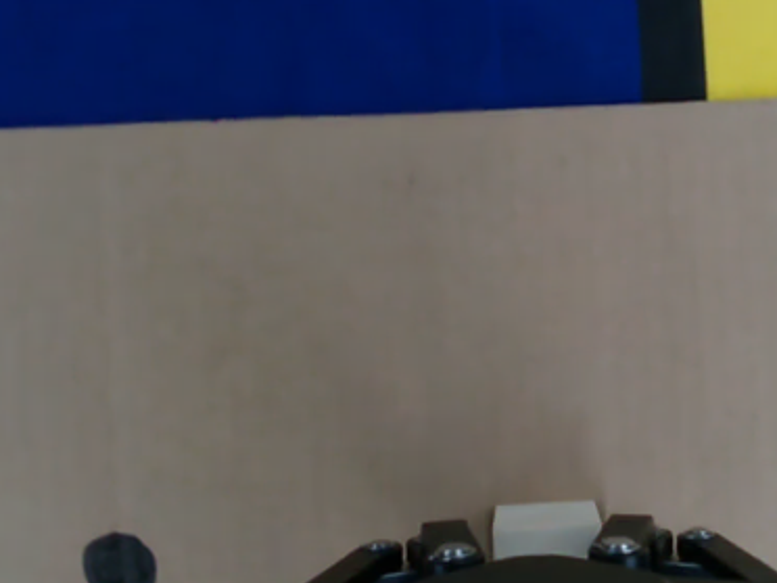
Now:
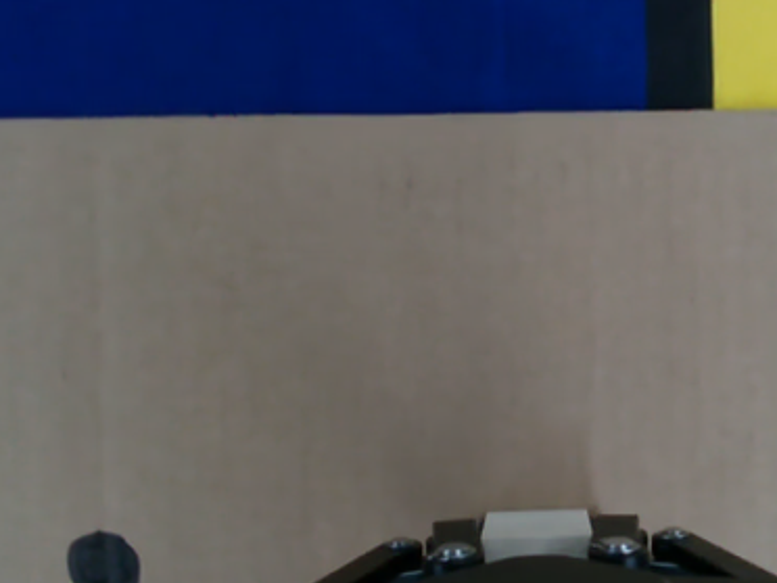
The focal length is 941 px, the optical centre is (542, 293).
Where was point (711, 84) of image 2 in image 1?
[704, 77]
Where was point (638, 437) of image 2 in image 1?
[645, 422]
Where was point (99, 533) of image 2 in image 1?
[114, 535]
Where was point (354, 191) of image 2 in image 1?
[358, 189]
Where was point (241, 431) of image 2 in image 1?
[253, 429]
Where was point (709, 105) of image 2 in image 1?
[702, 97]
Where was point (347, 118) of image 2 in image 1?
[350, 117]
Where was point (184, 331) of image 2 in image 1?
[194, 332]
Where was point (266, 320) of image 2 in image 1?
[275, 319]
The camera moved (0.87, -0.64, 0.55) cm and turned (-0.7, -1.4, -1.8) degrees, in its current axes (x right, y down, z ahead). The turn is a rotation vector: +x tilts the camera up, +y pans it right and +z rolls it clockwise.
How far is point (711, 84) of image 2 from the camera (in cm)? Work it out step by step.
Same point in image 1: (704, 77)
Lens distortion: small
With the camera's turn undone = (704, 77) rotated by (0.7, 1.4, 1.8) degrees = (735, 69)
Parallax in x = 735 - 711 = 24 px
Pixels from centre = 735 - 542 = 193 px
Depth = (focal length * move right - pixels from centre * move ahead) / parallax = (941 * 0.87 - 193 * 0.55) / 24 = (818.67 - 106.15) / 24 = 712.52 / 24 = 29.7 cm
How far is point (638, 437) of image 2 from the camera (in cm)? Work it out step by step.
Same point in image 1: (645, 422)
Lens distortion: small
With the camera's turn undone = (645, 422) rotated by (0.7, 1.4, 1.8) degrees = (664, 414)
Parallax in x = 664 - 638 = 26 px
Pixels from centre = 664 - 542 = 122 px
Depth = (focal length * move right - pixels from centre * move ahead) / parallax = (941 * 0.87 - 122 * 0.55) / 26 = (818.67 - 67.1) / 26 = 751.57 / 26 = 28.9 cm
